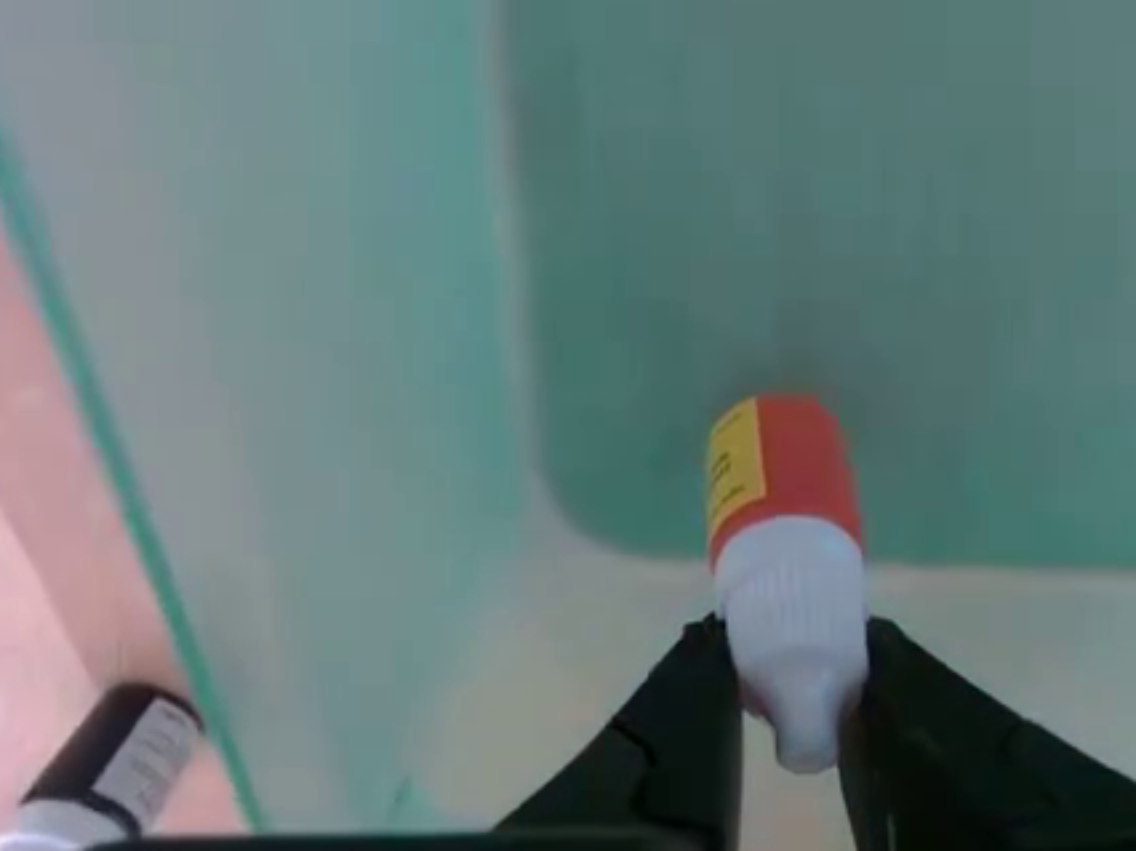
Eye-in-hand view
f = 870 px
Could the gripper sweep through the whole left half of the photo and hit the dark-labelled bottle seen at column 92, row 796? yes
Would the camera flash's light be weaker by the time it reached the dark-labelled bottle seen at column 92, row 796 than at the small food coloring bottle seen at column 780, row 508? yes
If the dark-labelled bottle seen at column 92, row 796 tows the small food coloring bottle seen at column 780, row 508 behind it, which way is the pair heading in the image, right or left? left
If you faced the camera, which of your ears, right or left, would be nearer to the small food coloring bottle seen at column 780, row 508? left
If the arm drove the camera straight at either of the small food coloring bottle seen at column 780, row 508 or the dark-labelled bottle seen at column 92, row 796 at the same speed, which would leave more time to stop before impact? the dark-labelled bottle
